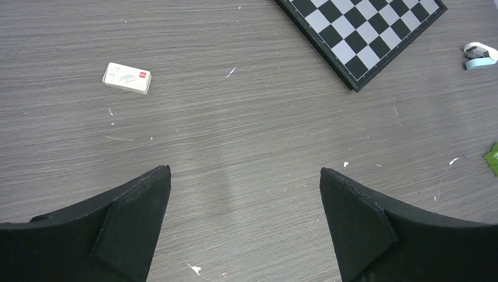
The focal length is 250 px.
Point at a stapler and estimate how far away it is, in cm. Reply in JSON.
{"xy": [481, 54], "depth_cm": 52.3}
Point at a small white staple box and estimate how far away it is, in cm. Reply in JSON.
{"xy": [125, 77], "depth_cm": 34.9}
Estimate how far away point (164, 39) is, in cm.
39.0
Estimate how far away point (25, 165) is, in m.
0.314
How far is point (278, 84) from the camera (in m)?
0.420
